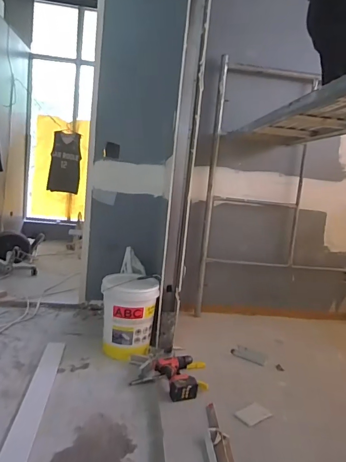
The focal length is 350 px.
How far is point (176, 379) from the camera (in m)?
1.53
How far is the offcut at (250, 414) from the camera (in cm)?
138.8
